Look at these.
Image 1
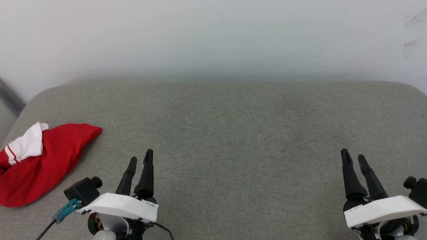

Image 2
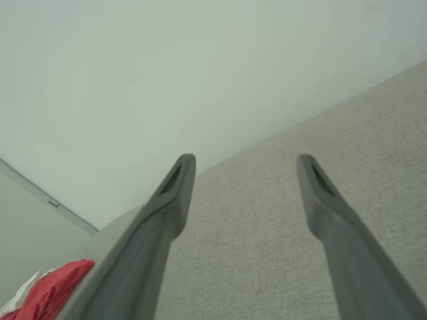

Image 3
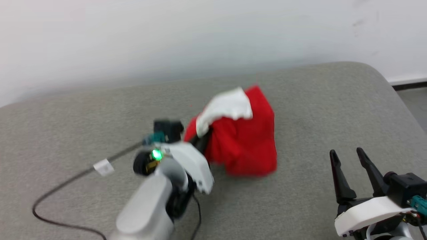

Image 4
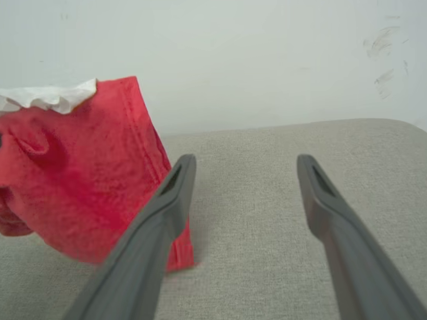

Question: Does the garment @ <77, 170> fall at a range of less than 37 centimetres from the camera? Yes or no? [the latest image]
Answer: Yes

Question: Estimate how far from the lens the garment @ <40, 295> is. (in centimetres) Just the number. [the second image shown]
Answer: 50.0

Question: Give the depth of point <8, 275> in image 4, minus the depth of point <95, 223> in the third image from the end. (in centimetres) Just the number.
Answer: -80.5

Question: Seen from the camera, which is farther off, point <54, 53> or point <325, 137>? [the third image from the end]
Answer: point <54, 53>

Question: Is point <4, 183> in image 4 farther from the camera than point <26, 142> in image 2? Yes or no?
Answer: No

